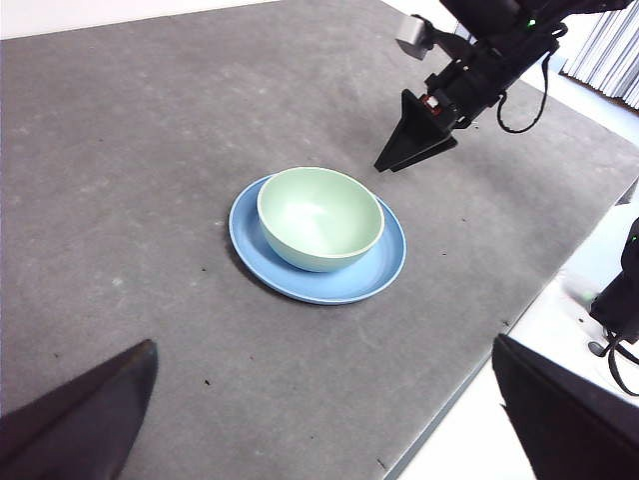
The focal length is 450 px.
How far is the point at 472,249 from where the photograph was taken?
22.67 inches

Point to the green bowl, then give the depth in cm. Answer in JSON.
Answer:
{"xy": [320, 218], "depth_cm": 54.7}

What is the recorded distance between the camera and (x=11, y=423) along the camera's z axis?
0.266 ft

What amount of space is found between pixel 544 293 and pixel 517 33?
0.29m

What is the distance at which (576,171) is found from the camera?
767mm

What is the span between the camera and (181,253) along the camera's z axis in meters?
0.47

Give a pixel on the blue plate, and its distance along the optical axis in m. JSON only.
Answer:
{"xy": [379, 277], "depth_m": 0.493}

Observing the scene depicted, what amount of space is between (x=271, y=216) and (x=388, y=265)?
14.2cm

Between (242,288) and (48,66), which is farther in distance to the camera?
(48,66)

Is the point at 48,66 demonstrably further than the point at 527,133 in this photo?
No

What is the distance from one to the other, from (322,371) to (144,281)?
0.630 ft

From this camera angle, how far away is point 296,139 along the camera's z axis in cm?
66.1

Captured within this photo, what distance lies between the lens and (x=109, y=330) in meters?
0.40

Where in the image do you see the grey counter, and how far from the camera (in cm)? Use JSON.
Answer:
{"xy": [130, 179], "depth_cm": 53.1}

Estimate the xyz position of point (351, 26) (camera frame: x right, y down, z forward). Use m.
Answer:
(0.054, -0.466, 0.991)

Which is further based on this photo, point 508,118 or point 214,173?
point 508,118

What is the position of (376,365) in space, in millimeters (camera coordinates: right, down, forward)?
(47, 118, 431)

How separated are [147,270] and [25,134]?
261mm

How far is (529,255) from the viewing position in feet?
1.94

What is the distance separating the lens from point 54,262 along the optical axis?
17.04 inches
